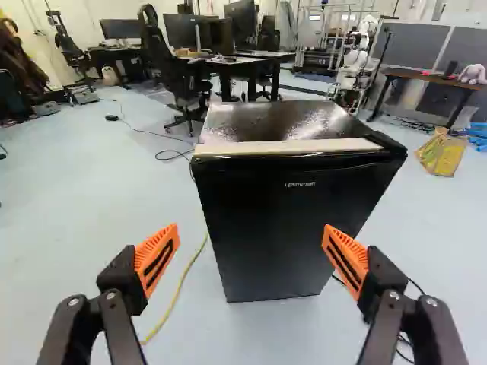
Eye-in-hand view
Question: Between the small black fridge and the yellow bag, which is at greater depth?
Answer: the yellow bag

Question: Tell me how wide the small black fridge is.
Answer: 45.6 cm

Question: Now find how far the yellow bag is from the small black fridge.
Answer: 212.0 cm

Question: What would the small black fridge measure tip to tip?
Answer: 86.7 cm

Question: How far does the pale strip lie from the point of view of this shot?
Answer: 41.4 cm

